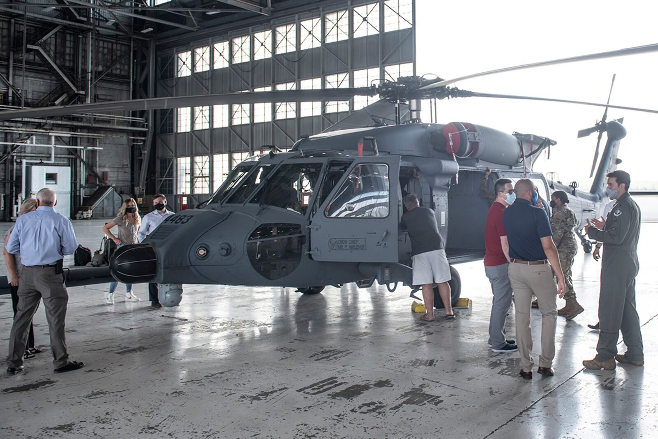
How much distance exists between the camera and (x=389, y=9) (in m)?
27.1

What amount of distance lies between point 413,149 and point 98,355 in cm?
470

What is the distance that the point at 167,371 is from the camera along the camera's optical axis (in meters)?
5.39

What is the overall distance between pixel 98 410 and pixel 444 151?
5790mm

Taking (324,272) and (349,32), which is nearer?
(324,272)

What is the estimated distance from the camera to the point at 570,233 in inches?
299

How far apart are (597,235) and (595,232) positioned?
0.10 ft

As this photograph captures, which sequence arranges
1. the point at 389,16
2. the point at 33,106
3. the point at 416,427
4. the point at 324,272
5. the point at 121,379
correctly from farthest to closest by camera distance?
1. the point at 33,106
2. the point at 389,16
3. the point at 324,272
4. the point at 121,379
5. the point at 416,427

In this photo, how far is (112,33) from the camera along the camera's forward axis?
34.5 meters

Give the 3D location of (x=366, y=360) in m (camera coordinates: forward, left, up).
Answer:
(5.66, -0.36, -1.36)

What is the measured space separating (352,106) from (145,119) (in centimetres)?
1500

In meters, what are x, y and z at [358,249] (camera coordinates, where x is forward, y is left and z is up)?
(6.72, -0.34, -0.34)

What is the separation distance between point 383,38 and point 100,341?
23.5 metres

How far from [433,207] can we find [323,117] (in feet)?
70.7

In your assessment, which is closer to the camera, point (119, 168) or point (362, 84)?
point (362, 84)

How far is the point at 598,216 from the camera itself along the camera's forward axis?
40.8ft

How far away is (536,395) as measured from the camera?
4.62m

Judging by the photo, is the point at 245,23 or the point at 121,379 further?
the point at 245,23

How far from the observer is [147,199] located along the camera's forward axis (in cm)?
3462

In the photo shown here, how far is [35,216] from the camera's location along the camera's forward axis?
548cm

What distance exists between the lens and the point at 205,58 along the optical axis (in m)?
34.0

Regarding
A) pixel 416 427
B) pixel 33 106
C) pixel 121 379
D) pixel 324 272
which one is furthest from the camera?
pixel 33 106

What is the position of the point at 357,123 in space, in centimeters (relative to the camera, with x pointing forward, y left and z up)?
(948, -45, 155)
